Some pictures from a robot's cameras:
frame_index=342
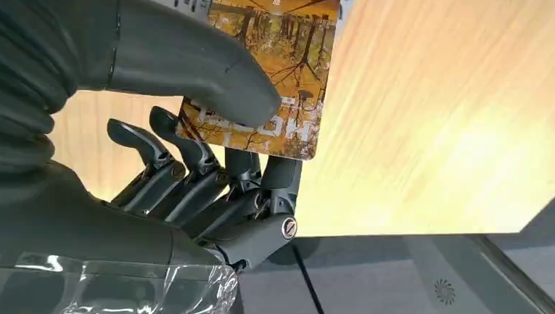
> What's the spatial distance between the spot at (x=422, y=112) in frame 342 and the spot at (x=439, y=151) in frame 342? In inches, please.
About 2.8 inches
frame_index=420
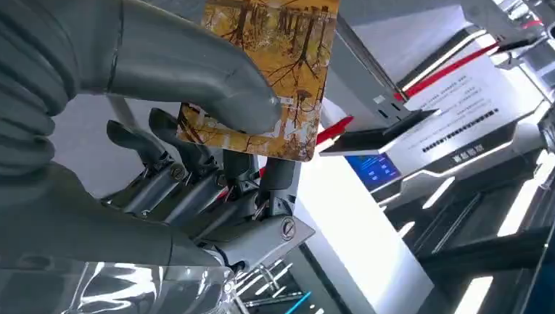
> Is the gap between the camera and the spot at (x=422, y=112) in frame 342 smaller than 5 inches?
No
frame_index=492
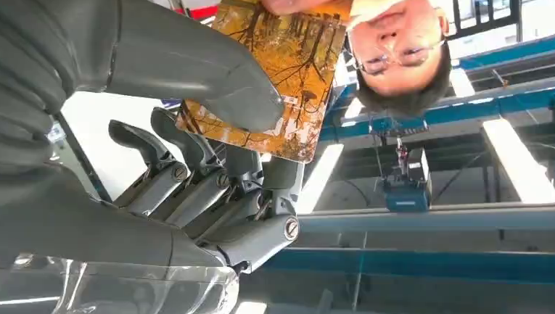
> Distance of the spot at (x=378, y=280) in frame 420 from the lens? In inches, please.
About 130.7 inches
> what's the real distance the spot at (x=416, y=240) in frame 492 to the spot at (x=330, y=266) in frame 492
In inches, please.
About 24.9 inches
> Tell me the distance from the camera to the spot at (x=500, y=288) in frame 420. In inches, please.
About 104.7 inches
